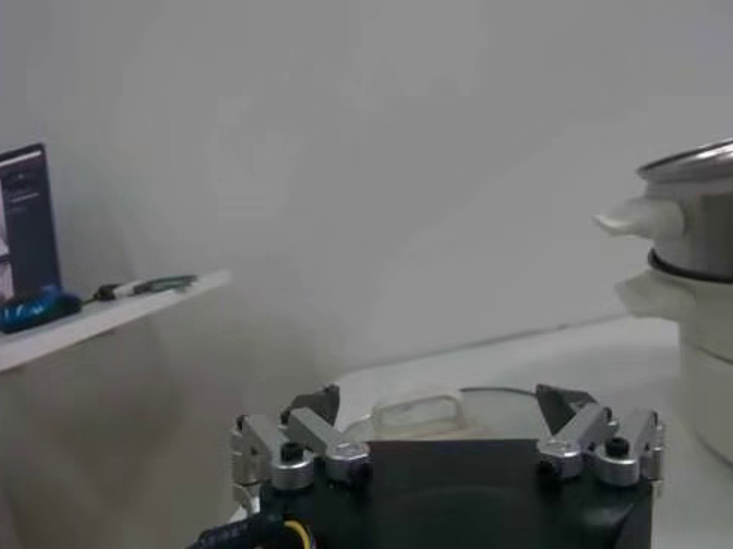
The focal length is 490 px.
What's the distance to the spot at (490, 290) from the camera position (cm)? Use a full sentence.
The spot at (490, 290) appears at a camera distance of 71.8 centimeters.

Along the viewing direction, how far away is the spot at (375, 266) (cm)? Use a full sentence.
Looking through the camera, the spot at (375, 266) is about 75.2 centimeters away.

Say the depth of the spot at (85, 379). Give it in cm. Use a full sentence.
The depth at the spot at (85, 379) is 92.3 centimeters.

Find the distance between the spot at (490, 290) and the spot at (41, 187). Give it in cm. Use a full sentence.
The 3D distance between the spot at (490, 290) and the spot at (41, 187) comes to 67.4 centimeters.

distance camera the spot at (69, 57)
Give it in cm. Use a full sentence.
The distance between the camera and the spot at (69, 57) comes out to 80.9 centimeters.

Give me the depth of the spot at (41, 187). Give it in cm. Use a full sentence.
The spot at (41, 187) is at a depth of 75.7 centimeters.

The spot at (675, 151) — depth (cm)? Use a full sentence.
Judging by eye, the spot at (675, 151) is 61.7 centimeters from the camera.

Now find how far the spot at (223, 252) is from the spot at (85, 379). Give it in cm. Use a full sentence.
The straight-line distance between the spot at (85, 379) and the spot at (223, 252) is 37.1 centimeters.

